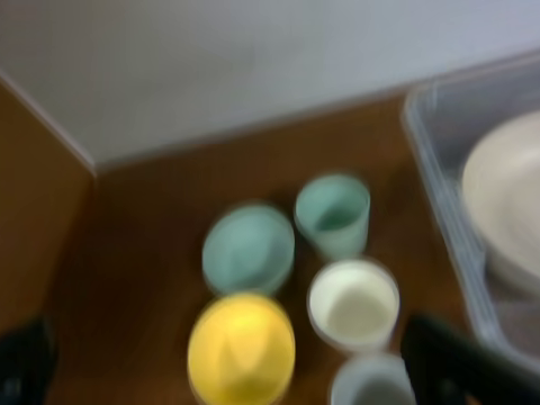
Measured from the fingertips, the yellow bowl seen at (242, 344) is 35.6 cm away.
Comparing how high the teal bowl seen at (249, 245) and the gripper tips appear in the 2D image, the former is higher.
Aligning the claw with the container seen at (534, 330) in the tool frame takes 27.7 cm right and 17.7 cm down.
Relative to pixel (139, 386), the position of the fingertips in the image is higher.
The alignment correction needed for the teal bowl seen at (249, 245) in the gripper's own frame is 2.3 cm right and 20.1 cm down.
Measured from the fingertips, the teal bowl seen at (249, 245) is 40.8 cm away.
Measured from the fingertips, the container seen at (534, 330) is 37.2 cm away.
